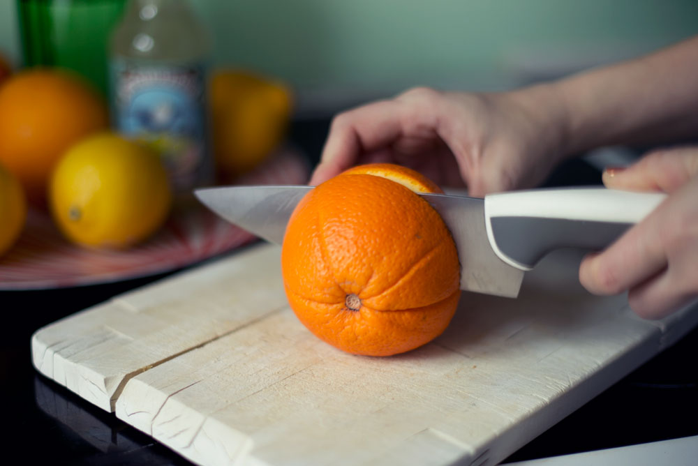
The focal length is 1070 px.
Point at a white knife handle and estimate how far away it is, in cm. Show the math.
Pixel: (561, 220)
Endpoints: (487, 231), (666, 196)
Apparent span = sqrt((666 - 487)^2 + (231 - 196)^2) = 182 px
Actual span: about 7.6 cm
Depth = focal length * actual span / apparent span = 1070 * 7.6 / 182 = 44.7 cm
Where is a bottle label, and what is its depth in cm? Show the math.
Pixel: (165, 116)
Endpoints: (124, 61), (204, 183)
Apparent span = sqrt((204 - 124)^2 + (183 - 61)^2) = 146 px
Actual span: about 9.2 cm
Depth = focal length * actual span / apparent span = 1070 * 9.2 / 146 = 67.4 cm
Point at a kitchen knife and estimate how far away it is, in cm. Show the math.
Pixel: (474, 224)
Endpoints: (195, 192), (652, 210)
Apparent span = sqrt((652 - 195)^2 + (210 - 192)^2) = 457 px
Actual span: about 19.9 cm
Depth = focal length * actual span / apparent span = 1070 * 19.9 / 457 = 46.6 cm
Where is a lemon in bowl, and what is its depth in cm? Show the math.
Pixel: (109, 192)
Endpoints: (49, 196), (170, 189)
Apparent span = sqrt((170 - 49)^2 + (196 - 189)^2) = 121 px
Actual span: about 7.0 cm
Depth = focal length * actual span / apparent span = 1070 * 7.0 / 121 = 61.9 cm
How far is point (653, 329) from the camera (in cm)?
51.5
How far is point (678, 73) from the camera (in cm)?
59.9
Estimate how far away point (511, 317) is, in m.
0.528
